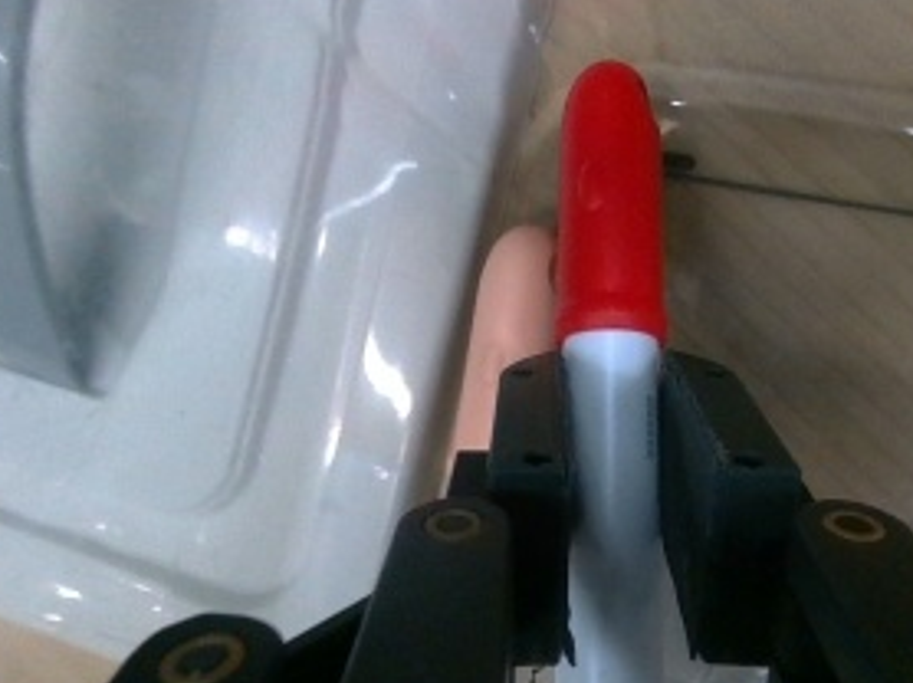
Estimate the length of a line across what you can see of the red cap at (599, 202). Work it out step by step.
Real size ≈ 1.4 cm
Endpoints: (560, 204), (658, 200)
Size in pixels = √((658 − 560)² + (204 − 200)²) = 98 px
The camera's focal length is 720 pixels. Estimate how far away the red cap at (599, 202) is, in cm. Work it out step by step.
Depth = focal length × real size / size in pixels = 720 × 1.4 / 98 = 10.3 cm
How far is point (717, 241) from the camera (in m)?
0.14
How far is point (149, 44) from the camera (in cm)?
14.2
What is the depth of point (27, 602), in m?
0.16
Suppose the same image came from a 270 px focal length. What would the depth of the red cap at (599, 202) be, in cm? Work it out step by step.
Depth = focal length × real size / size in pixels = 270 × 1.4 / 98 = 3.9 cm
